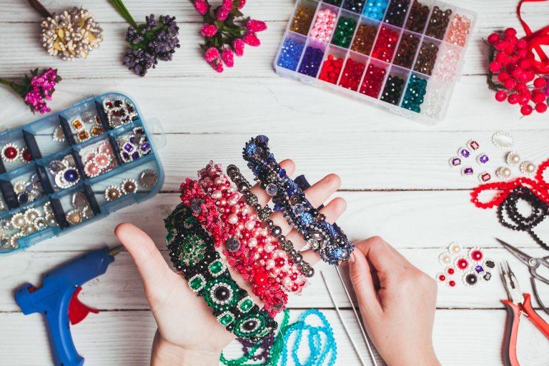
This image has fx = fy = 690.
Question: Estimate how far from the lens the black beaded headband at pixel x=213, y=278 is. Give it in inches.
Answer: About 21.2 in from the camera.

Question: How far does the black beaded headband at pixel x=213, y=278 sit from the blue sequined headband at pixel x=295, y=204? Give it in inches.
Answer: approx 3.4 in

